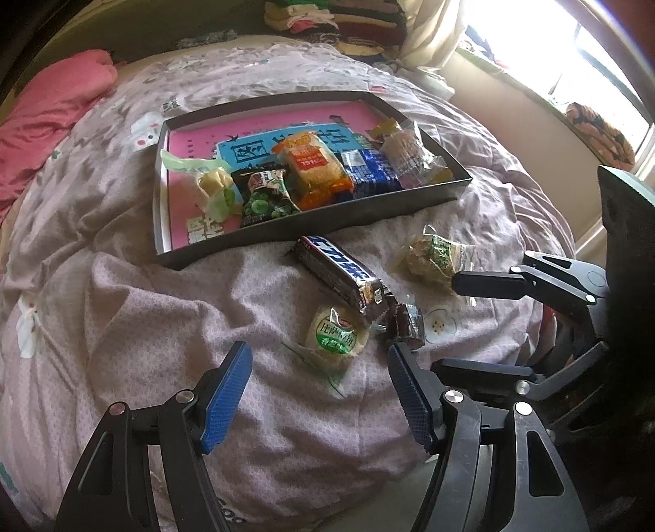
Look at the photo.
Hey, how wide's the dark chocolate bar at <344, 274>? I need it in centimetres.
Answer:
2.6cm
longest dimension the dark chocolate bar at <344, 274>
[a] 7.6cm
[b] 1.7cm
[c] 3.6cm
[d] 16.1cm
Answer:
a
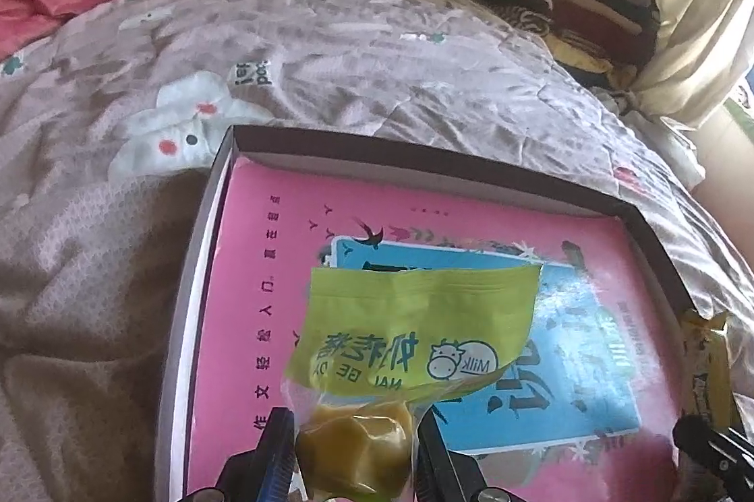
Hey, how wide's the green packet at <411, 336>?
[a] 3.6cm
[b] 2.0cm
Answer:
a
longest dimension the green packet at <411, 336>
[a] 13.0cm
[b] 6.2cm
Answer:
b
